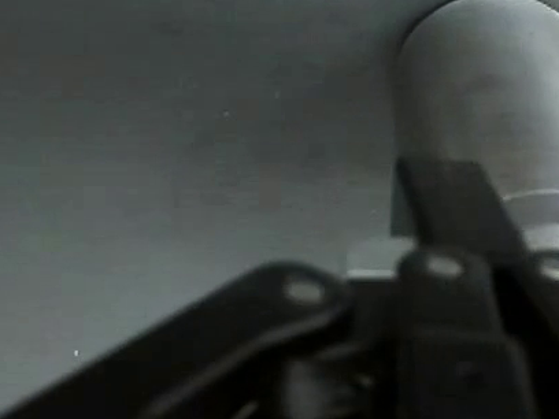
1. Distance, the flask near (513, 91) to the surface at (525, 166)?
Around 59 mm.
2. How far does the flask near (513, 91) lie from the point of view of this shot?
386 mm, roughly.
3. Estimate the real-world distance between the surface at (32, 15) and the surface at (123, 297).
Around 173 mm.
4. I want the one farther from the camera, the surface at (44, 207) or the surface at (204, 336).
Probably the surface at (44, 207).
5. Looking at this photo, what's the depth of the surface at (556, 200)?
Around 316 mm.
